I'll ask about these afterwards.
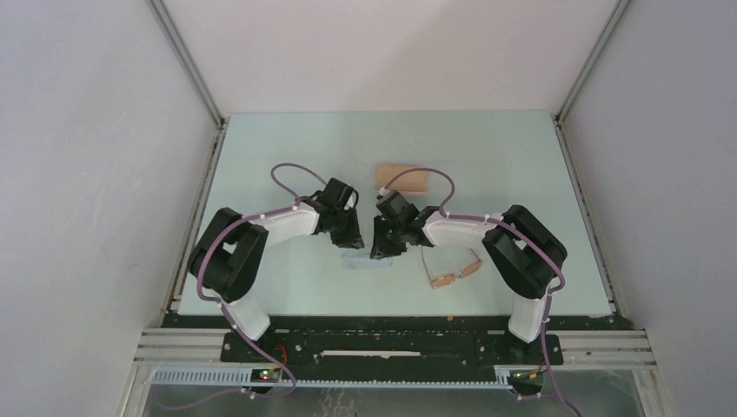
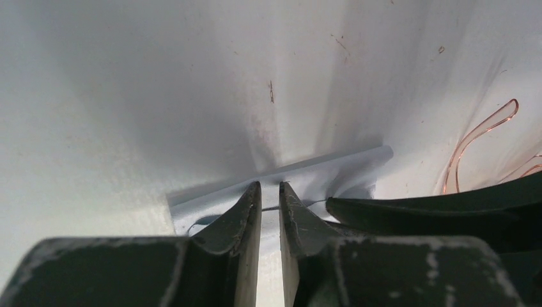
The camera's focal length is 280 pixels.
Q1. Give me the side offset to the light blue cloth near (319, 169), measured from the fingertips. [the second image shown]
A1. Around 30 millimeters right.

